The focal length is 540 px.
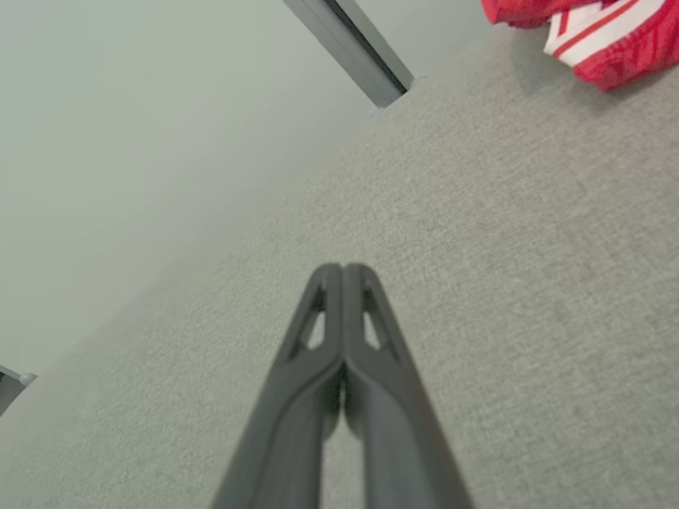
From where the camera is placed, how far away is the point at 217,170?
803mm

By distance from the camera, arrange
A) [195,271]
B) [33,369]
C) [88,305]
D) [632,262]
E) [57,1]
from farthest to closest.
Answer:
1. [33,369]
2. [88,305]
3. [57,1]
4. [195,271]
5. [632,262]

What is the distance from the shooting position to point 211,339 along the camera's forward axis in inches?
14.62

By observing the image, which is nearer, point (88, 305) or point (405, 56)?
point (405, 56)

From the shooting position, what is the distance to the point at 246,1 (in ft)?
2.13

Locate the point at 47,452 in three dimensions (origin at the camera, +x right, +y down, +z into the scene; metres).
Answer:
(-0.253, 0.171, 0.462)

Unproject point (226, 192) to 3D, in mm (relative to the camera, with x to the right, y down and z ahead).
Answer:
(-174, -97, 826)

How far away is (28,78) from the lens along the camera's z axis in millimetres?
714

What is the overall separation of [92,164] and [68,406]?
1.421 ft

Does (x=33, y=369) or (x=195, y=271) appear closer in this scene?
(x=195, y=271)

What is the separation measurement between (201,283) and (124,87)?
15.96 inches

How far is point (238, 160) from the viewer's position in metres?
0.79

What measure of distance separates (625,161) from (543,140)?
0.05 meters

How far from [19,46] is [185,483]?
2.136 ft

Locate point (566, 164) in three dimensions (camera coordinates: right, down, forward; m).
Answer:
(0.104, -0.042, 0.241)

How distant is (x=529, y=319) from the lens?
205mm

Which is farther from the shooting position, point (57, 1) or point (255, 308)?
point (57, 1)

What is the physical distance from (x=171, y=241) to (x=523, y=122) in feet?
2.38

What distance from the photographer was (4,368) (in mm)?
1174

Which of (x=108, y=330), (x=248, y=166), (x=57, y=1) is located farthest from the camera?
(x=248, y=166)

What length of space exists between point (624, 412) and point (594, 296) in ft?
0.15

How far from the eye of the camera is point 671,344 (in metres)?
0.17

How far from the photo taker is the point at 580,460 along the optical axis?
16.5 centimetres
